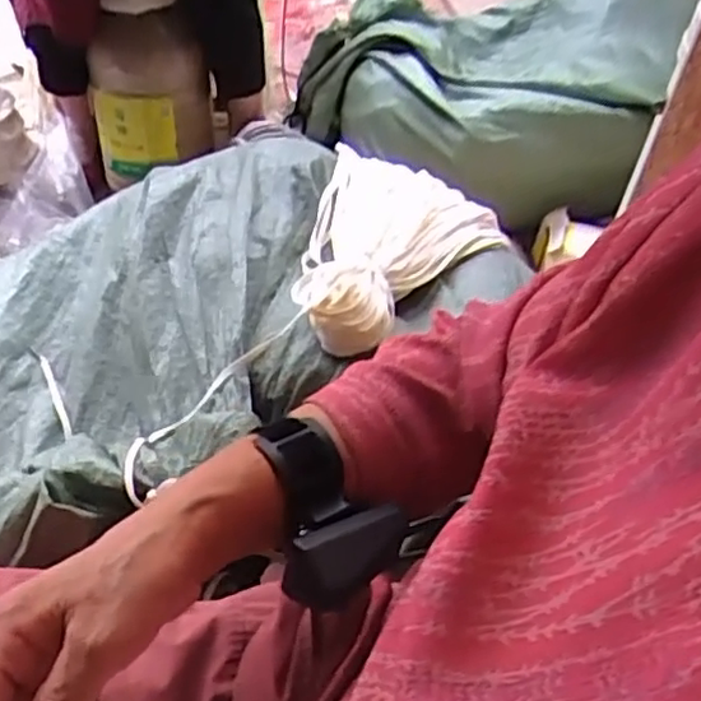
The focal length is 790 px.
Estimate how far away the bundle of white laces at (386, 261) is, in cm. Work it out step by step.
Endpoints: (405, 166), (343, 358)
Physical size: about 23.0 cm
Size in the image = sqrt((405 - 343)^2 + (358 - 166)^2) = 202 px
Distance = focal length * physical size / size in the image = 790 * 23.0 / 202 = 90.0 cm
